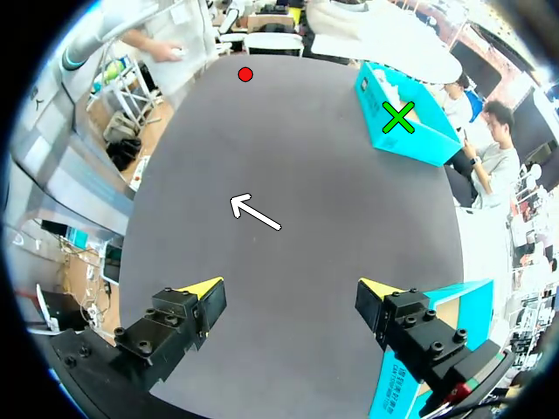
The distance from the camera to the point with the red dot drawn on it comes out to 0.558 m.
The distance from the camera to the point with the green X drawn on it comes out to 0.348 m.
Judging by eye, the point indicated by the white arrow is 0.379 m from the camera.
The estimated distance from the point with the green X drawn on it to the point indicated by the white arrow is 0.438 m.
